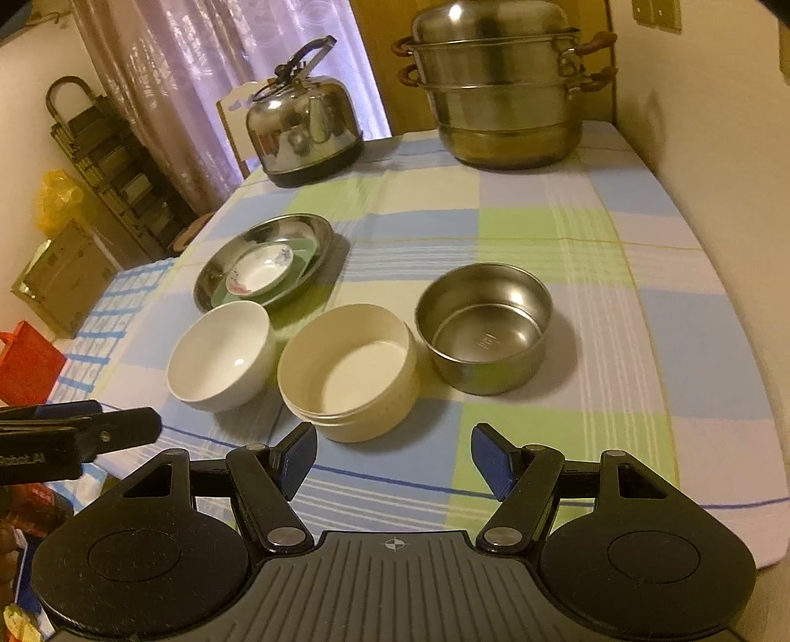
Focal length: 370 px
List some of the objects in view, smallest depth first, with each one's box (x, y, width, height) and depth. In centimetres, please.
1. stainless steel bowl: [416, 263, 137, 133]; 33.9 cm
2. white bowl: [277, 304, 142, 137]; 34.8 cm
3. white bowl: [167, 301, 108, 111]; 37.1 cm
4. stainless steel steamer pot: [392, 0, 225, 169]; 40.3 cm
5. green dish: [210, 239, 108, 69]; 49.2 cm
6. stainless steel bowl: [194, 213, 140, 100]; 49.7 cm
7. white bowl: [226, 243, 68, 54]; 50.0 cm
8. metal kettle: [246, 36, 116, 151]; 59.2 cm

